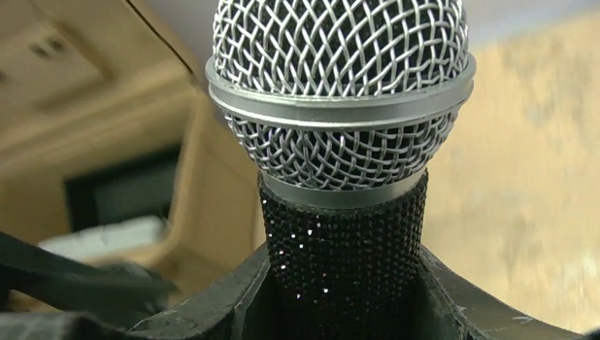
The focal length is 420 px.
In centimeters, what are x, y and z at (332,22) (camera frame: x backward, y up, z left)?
(-6.3, 2.2, -0.5)

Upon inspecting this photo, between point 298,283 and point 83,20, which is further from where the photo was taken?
point 83,20

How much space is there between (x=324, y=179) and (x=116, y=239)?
0.534 metres

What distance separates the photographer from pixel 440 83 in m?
0.067

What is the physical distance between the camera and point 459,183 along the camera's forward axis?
51.7 cm

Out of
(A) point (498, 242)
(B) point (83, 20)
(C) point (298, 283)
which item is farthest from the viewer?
(B) point (83, 20)

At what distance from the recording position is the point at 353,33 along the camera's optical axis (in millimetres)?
63

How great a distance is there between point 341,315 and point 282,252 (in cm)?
2.0

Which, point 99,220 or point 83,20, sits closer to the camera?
point 83,20

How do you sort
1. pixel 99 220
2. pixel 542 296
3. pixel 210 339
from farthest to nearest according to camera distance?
1. pixel 99 220
2. pixel 542 296
3. pixel 210 339

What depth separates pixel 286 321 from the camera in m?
0.104

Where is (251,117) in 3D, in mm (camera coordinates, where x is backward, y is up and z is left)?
(-70, 8, 8)

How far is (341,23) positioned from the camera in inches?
2.49

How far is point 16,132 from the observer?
0.740 meters

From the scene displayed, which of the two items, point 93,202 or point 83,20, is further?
point 93,202

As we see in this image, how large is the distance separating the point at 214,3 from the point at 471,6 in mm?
364

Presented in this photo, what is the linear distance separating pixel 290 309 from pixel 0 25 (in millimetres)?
650

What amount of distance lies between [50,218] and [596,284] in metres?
0.842

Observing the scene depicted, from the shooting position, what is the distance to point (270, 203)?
89mm

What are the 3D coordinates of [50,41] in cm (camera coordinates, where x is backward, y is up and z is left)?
(-57.7, 16.1, 31.2)

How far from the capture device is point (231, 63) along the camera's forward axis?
0.072 meters

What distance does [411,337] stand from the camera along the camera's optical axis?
108mm
